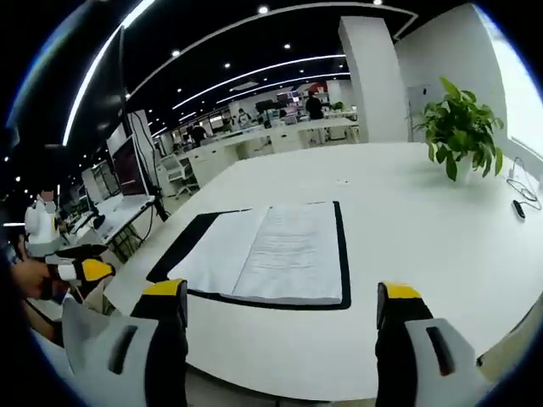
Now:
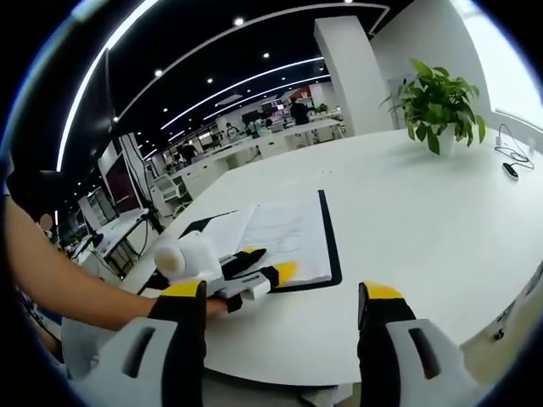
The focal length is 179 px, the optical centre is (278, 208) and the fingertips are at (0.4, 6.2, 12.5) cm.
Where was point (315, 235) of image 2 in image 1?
[328, 250]
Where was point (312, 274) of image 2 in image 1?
[324, 293]
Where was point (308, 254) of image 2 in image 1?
[320, 271]
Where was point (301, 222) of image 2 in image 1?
[315, 235]
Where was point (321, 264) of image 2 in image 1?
[333, 283]
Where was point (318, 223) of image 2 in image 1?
[332, 238]
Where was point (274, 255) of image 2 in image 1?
[286, 267]
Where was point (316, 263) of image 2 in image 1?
[328, 281]
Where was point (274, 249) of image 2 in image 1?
[286, 261]
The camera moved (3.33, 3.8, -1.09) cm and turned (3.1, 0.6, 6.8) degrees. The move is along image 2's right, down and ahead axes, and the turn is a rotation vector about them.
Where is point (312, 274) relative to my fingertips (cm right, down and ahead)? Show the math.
Same point in image 1: (324, 293)
Lens distortion: too large to triangulate
Depth ≈ 24.9 cm
Right of the camera ≈ 5.0 cm
Down from the camera ≈ 9.8 cm
Offset = (right, down, depth) - fingertips = (5.0, 9.8, 24.9) - (0.4, 6.2, 12.5) = (4.6, 3.6, 12.4) cm
If I closed now, would that point be between the fingertips? no
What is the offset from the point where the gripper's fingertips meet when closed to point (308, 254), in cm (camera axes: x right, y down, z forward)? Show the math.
Same point in image 1: (320, 271)
Lens distortion: too large to triangulate
Depth ≈ 28.7 cm
Right of the camera ≈ 4.9 cm
Down from the camera ≈ 7.7 cm
Offset = (right, down, depth) - fingertips = (4.9, 7.7, 28.7) - (0.4, 6.2, 12.5) = (4.5, 1.5, 16.2) cm
If I closed now, would that point be between the fingertips? no
